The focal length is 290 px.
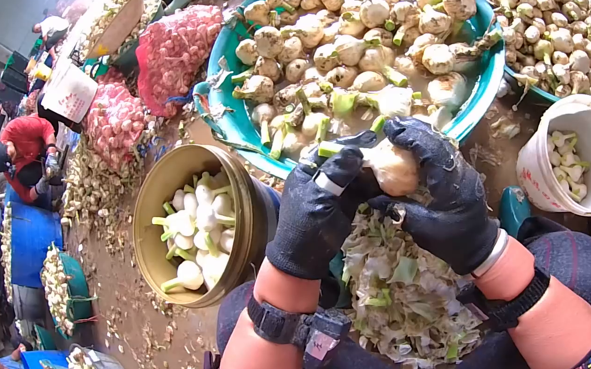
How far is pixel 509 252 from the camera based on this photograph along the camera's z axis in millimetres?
191

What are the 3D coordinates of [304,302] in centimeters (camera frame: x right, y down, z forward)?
(0.5, 11.5, 26.3)

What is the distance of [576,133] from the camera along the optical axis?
459 millimetres

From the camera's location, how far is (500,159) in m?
0.612

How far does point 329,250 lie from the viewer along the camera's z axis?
0.863 ft

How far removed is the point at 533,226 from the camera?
0.422 m

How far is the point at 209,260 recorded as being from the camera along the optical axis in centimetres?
52.1

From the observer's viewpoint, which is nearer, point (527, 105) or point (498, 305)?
point (498, 305)

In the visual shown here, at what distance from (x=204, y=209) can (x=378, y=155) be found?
38.4cm

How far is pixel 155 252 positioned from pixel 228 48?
0.470 meters

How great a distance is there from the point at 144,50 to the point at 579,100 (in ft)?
4.656

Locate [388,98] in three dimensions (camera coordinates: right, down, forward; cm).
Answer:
(14.3, -13.7, 42.4)

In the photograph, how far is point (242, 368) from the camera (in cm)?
25.0

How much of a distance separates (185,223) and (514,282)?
0.557 m

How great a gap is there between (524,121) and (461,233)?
692mm

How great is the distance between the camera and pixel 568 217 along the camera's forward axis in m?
0.511

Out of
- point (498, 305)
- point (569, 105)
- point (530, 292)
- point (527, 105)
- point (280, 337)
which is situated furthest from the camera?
point (527, 105)

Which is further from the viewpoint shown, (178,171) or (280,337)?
(178,171)

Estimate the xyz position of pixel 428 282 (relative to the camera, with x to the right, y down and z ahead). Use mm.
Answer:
(247, 190, 483)

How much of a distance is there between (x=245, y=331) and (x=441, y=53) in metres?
0.459

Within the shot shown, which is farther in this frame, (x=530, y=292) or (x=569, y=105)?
(x=569, y=105)

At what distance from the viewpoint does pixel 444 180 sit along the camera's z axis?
0.633 feet

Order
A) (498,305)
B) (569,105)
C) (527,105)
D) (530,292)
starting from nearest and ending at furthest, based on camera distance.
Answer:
(530,292) → (498,305) → (569,105) → (527,105)
